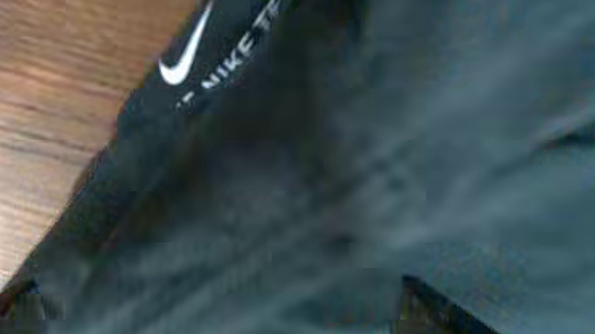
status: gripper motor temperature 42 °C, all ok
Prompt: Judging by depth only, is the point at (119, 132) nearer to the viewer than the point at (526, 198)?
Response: Yes

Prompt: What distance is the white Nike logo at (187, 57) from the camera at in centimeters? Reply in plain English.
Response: It's roughly 13.6 cm from the lens.

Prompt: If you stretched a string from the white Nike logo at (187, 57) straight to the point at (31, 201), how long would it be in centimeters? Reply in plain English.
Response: Around 6.0 cm.

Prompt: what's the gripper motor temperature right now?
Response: 42 °C

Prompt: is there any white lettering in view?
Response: yes, there is

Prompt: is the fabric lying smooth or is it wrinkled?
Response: the fabric is wrinkled, with loose folds running across it.

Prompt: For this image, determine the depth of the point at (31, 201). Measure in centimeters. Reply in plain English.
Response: 13.9 cm.

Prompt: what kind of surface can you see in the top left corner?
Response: a brown wood-grain surface

